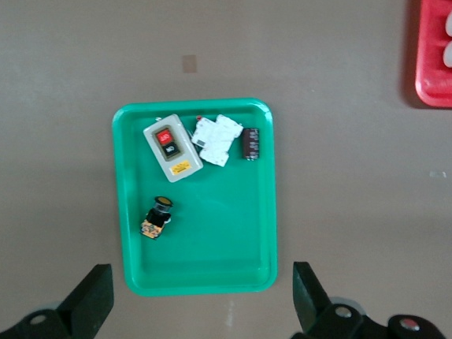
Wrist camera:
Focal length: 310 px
Question: need width of the green tray at column 216, row 247
A rough figure will do.
Answer: About 26 cm, judging by the image.

Question: distance camera the green tray at column 216, row 247
A rough figure will do.
Answer: It's about 55 cm away.

